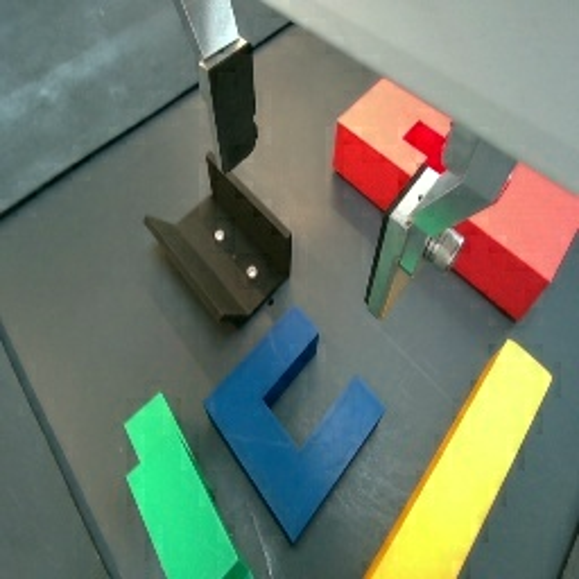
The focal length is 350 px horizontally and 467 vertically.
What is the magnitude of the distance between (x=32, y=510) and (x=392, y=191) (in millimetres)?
370

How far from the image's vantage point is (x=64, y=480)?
269 millimetres

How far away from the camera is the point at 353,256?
1.208 ft

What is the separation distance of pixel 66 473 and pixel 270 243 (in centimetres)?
22.5

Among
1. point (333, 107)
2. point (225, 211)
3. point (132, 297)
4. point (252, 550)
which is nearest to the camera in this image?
point (252, 550)

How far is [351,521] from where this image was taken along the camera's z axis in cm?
26.3

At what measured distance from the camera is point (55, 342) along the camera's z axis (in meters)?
0.327

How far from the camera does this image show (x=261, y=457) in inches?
9.99

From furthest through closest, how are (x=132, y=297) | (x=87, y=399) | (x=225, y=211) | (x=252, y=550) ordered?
1. (x=225, y=211)
2. (x=132, y=297)
3. (x=87, y=399)
4. (x=252, y=550)

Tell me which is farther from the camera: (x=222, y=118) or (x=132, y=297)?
(x=132, y=297)

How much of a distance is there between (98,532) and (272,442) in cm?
14.0

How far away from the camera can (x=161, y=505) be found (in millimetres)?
176

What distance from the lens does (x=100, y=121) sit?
0.433 m

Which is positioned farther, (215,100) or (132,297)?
(132,297)

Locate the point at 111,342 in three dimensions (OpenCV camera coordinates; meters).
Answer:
(-0.159, 0.037, 0.327)

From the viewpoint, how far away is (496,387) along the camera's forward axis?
0.268m

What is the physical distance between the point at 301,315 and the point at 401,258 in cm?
19.1

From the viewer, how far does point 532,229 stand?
0.312 meters

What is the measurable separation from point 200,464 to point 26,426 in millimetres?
142

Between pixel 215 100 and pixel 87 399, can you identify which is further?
pixel 87 399

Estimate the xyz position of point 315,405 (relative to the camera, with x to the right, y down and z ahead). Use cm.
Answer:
(2.8, 7.5, 30.1)

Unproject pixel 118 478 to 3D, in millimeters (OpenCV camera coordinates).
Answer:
(-130, 112, 277)
